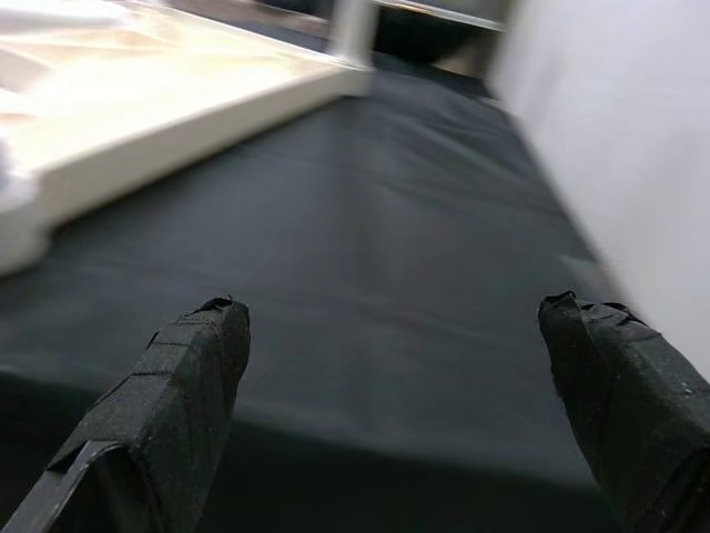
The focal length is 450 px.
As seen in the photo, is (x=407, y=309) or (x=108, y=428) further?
(x=407, y=309)

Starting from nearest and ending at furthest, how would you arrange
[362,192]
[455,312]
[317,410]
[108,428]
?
[108,428] < [317,410] < [455,312] < [362,192]

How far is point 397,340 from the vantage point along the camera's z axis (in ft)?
0.716

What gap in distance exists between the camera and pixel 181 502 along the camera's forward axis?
6.9 cm

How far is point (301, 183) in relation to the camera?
1.110 feet

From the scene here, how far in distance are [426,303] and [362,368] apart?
0.063 meters

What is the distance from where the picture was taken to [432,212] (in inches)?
13.70

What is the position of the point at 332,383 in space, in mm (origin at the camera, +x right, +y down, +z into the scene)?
(-13, 51, 188)

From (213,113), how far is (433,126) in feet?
0.982

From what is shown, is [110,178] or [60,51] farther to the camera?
[60,51]

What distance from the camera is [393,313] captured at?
23.4 cm

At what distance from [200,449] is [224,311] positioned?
27 mm

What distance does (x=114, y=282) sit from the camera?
21.2 cm

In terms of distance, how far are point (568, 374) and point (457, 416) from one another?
0.105m

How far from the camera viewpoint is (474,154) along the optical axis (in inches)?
19.57

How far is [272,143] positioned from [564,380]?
346 mm

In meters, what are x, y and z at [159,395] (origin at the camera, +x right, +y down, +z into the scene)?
(-0.030, 0.020, 0.065)

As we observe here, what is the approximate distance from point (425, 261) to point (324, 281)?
0.071m

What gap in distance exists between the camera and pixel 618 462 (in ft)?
0.244

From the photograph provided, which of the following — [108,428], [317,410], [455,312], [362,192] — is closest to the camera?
[108,428]

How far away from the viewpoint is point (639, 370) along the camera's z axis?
70 millimetres

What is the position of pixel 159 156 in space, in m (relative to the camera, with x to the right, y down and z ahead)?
(-0.137, -0.070, 0.298)

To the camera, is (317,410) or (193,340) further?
(317,410)
